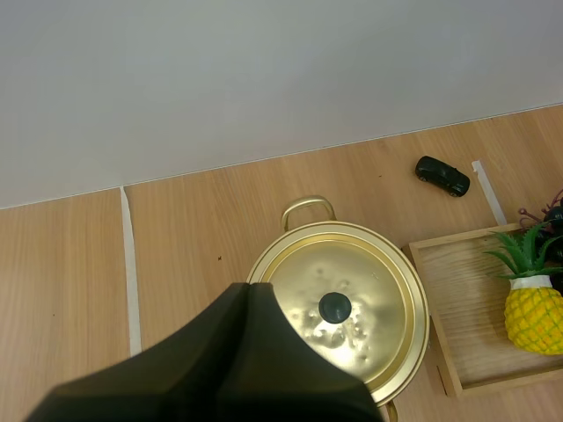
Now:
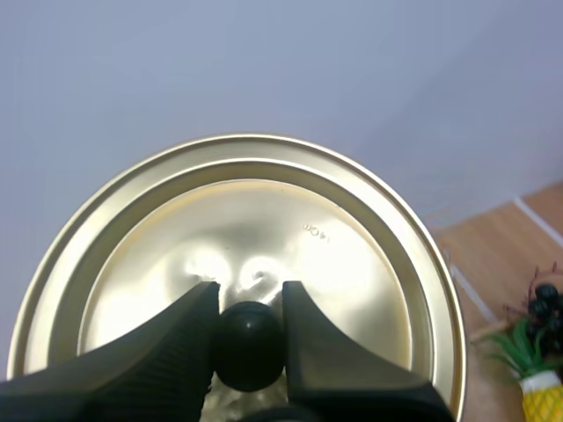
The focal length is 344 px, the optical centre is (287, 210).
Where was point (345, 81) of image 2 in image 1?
out of view
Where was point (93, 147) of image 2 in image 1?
out of view
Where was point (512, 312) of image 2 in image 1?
[527, 217]
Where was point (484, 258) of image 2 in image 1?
[514, 161]
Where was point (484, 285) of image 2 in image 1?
[505, 187]
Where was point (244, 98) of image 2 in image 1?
out of view
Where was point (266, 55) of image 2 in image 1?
out of view
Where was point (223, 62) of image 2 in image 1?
out of view
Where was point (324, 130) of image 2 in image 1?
out of view
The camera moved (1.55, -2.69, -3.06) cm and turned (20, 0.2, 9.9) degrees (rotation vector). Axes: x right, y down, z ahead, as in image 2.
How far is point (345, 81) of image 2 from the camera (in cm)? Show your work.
Same point in image 1: out of view, so can't triangulate
Estimated depth ≈ 26.3 cm
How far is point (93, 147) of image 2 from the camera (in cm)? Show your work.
Same point in image 1: out of view, so can't triangulate
Estimated depth ≈ 22.8 cm
